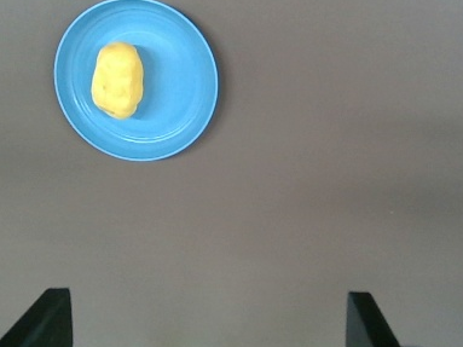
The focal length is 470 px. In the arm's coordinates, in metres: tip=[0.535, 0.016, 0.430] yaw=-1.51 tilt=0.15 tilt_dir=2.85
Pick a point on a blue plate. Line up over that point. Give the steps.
Blue plate: at (173, 114)
Where the gripper would land: (250, 92)
Gap right in the picture ≈ -0.096 m
Gap up in the picture ≈ -0.026 m
Picture right, in the arm's axes = (cos(yaw), sin(yaw)) = (cos(-1.51), sin(-1.51)) = (0.061, -0.998)
Picture up, in the arm's axes = (-sin(yaw), cos(yaw)) = (0.998, 0.061)
Move = gap right × picture right + gap up × picture up = -0.096 × (0.061, -0.998) + (-0.026) × (0.998, 0.061) = (-0.032, 0.094) m
Target = tip + move = (0.535, 0.016) + (-0.032, 0.094) = (0.503, 0.110) m
Distance to move = √((-0.032)² + 0.094²) = 0.099 m
Lined up before moving (within 0.02 m)? 0.099 ≥ 0.02, so no
